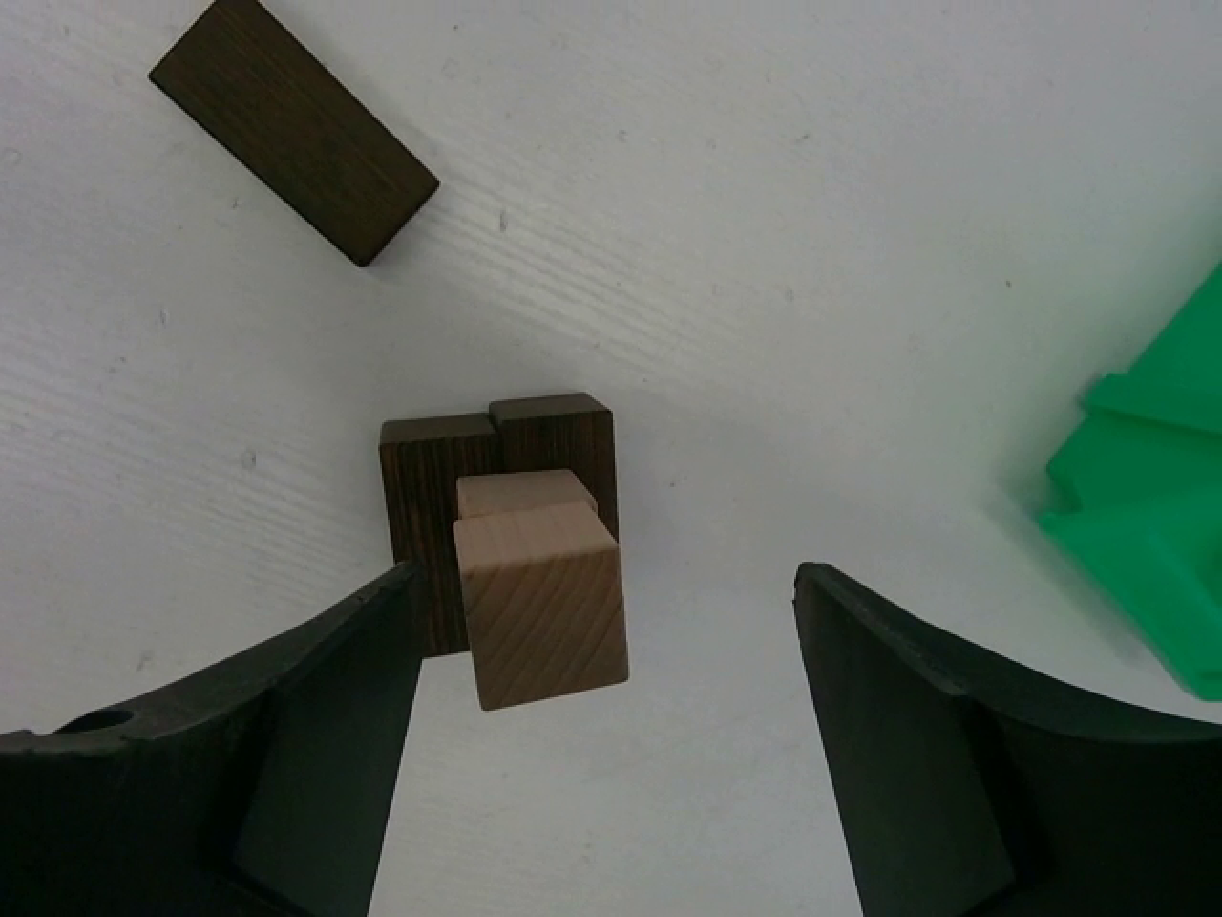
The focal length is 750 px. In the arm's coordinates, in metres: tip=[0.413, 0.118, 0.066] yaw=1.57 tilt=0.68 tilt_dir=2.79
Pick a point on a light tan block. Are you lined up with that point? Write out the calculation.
Light tan block: at (545, 608)
Where the gripper would land if lowered vertically: (619, 560)
Offset right in the picture ≈ -0.016 m
Offset up in the picture ≈ -0.006 m
Picture right, in the arm's axes = (cos(yaw), sin(yaw)) = (cos(1.57), sin(1.57)) = (0.001, 1.000)
Picture up, in the arm's axes = (-sin(yaw), cos(yaw)) = (-1.000, 0.001)
Move = offset right × picture right + offset up × picture up = -0.016 × (0.001, 1.000) + (-0.006) × (-1.000, 0.001) = (0.006, -0.016) m
Target = tip + move = (0.413, 0.118) + (0.006, -0.016) = (0.419, 0.102) m
Distance to move = √(0.006² + (-0.016)²) = 0.017 m
Lined up (within 0.02 m)? 0.017 < 0.02, so yes
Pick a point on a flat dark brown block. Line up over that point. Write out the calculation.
Flat dark brown block: at (293, 128)
Where the gripper would land if lowered vertically: (619, 560)
Offset right in the picture ≈ -0.061 m
Offset up in the picture ≈ 0.089 m
Picture right, in the arm's axes = (cos(yaw), sin(yaw)) = (cos(1.57), sin(1.57)) = (0.001, 1.000)
Picture up, in the arm's axes = (-sin(yaw), cos(yaw)) = (-1.000, 0.001)
Move = offset right × picture right + offset up × picture up = -0.061 × (0.001, 1.000) + 0.089 × (-1.000, 0.001) = (-0.089, -0.061) m
Target = tip + move = (0.413, 0.118) + (-0.089, -0.061) = (0.324, 0.057) m
Distance to move = √((-0.089)² + (-0.061)²) = 0.108 m
Lined up before moving (within 0.02 m)? 0.108 ≥ 0.02, so no
